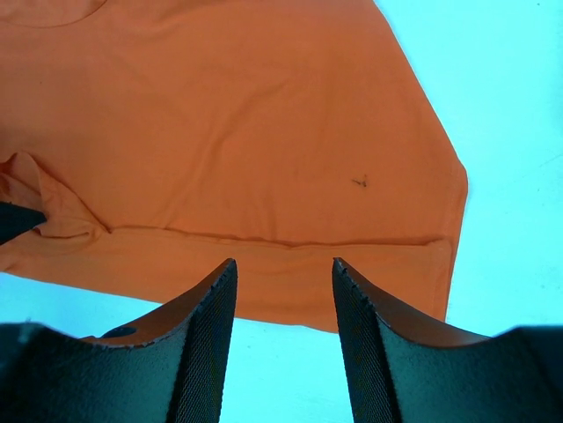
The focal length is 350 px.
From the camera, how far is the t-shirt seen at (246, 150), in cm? around 36.2 centimetres
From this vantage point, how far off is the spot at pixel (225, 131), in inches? around 14.3 inches
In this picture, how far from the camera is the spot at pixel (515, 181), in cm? around 31.4 centimetres
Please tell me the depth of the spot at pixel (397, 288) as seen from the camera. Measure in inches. around 13.7 inches
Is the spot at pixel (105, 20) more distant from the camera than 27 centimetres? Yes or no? yes
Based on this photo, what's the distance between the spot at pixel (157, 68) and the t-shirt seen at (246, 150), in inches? around 5.3 inches
